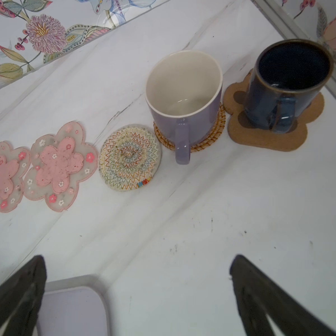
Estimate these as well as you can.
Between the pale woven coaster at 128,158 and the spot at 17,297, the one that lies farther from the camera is the pale woven coaster at 128,158.
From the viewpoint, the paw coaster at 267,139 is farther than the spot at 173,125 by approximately 2 inches.
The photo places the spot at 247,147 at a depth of 11 inches.
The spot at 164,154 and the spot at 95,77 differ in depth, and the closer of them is the spot at 164,154.
